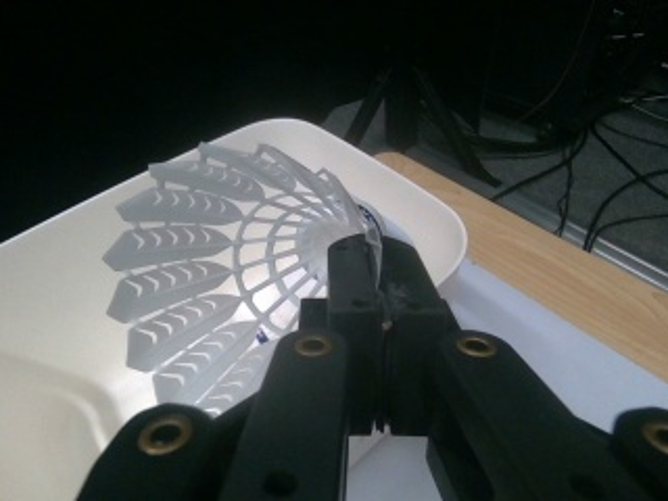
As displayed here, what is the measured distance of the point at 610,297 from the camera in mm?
391

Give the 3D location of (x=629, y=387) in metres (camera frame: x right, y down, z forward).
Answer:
(0.203, 0.094, 0.315)

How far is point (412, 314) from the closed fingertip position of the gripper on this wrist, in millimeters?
35

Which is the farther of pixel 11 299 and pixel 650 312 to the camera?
pixel 650 312

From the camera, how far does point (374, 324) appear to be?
0.263 ft

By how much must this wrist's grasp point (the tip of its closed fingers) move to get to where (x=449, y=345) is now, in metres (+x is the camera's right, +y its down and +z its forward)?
(0.012, 0.008, -0.041)

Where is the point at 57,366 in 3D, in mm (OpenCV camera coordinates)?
(-193, 81, 309)

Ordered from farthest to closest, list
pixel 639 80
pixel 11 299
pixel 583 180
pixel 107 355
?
pixel 639 80
pixel 583 180
pixel 107 355
pixel 11 299

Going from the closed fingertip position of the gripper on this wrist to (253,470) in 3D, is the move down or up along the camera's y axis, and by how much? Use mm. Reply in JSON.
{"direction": "down", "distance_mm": 18}

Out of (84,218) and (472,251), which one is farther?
(472,251)

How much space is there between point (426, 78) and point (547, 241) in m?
1.127

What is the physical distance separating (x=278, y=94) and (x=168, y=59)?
380 mm

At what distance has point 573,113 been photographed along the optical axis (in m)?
1.462

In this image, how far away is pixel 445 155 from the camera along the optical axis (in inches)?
60.90

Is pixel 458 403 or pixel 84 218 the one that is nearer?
pixel 458 403

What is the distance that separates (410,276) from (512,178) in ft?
4.913

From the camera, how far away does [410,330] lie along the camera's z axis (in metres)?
0.079

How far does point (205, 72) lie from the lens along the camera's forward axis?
123.1cm

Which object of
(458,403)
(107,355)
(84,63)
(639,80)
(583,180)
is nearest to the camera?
(458,403)

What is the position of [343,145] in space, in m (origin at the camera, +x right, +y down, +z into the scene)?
(0.006, -0.067, 0.287)

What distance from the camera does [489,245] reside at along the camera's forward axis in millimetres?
444

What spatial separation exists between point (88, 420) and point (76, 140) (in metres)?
0.956

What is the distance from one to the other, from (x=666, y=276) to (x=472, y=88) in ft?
2.467

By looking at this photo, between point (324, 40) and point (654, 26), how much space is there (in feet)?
3.425

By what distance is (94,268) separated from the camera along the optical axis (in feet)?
0.959

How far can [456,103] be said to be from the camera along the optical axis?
147.0 cm

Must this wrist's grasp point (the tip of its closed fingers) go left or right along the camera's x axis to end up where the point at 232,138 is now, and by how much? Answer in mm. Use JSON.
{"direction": "left", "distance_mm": 74}
